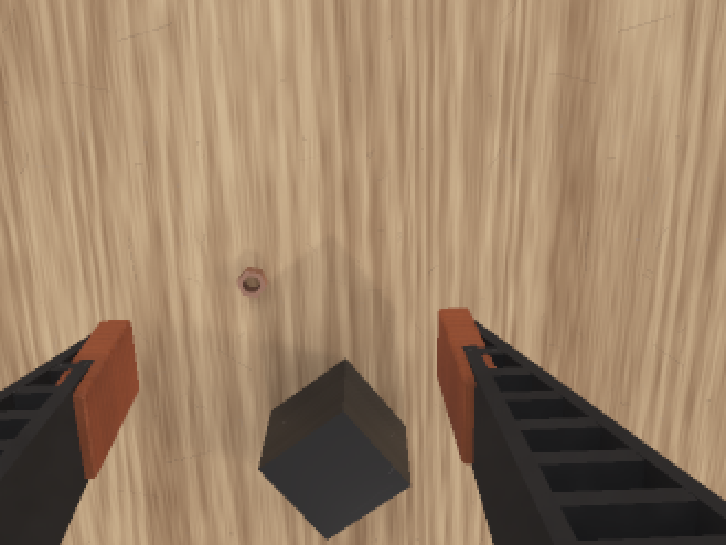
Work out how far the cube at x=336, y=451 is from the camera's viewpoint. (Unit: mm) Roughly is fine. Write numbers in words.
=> two hundred sixty-one millimetres
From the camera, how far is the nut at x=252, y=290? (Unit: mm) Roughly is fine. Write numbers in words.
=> two hundred seventy-seven millimetres
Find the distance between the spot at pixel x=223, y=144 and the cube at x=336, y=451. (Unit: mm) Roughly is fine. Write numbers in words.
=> one hundred thirteen millimetres
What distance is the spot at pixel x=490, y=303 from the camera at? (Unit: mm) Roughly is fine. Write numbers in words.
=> two hundred eighty-two millimetres
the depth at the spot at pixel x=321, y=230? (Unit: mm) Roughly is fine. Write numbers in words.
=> two hundred seventy-two millimetres
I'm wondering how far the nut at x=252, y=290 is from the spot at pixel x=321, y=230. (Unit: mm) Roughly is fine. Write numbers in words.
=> thirty-four millimetres
